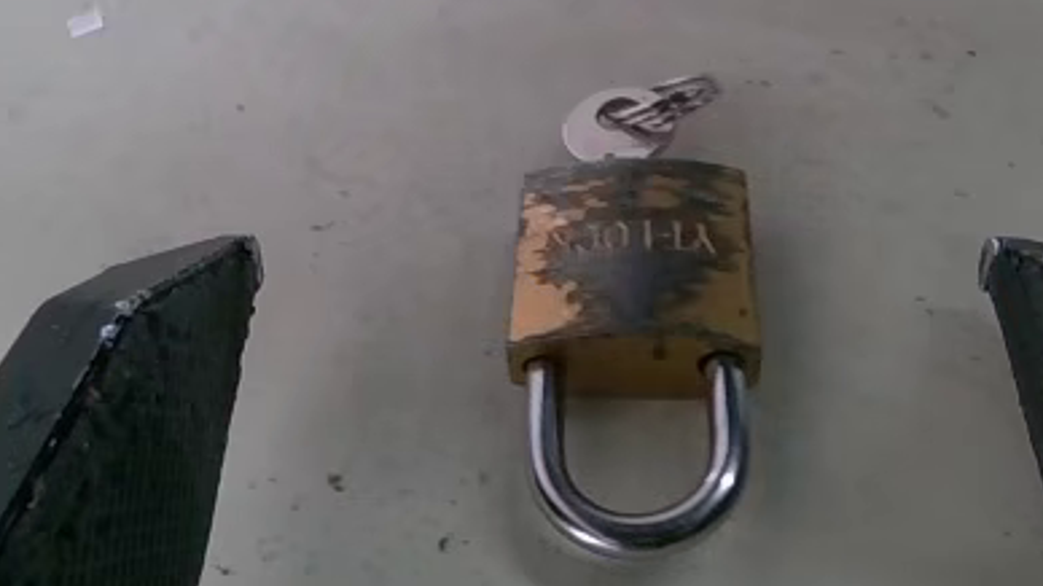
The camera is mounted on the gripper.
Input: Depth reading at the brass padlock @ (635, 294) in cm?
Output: 10.1 centimeters
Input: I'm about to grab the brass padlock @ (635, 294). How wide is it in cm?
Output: 2.4 centimeters
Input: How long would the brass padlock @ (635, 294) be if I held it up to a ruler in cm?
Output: 4.0 centimeters
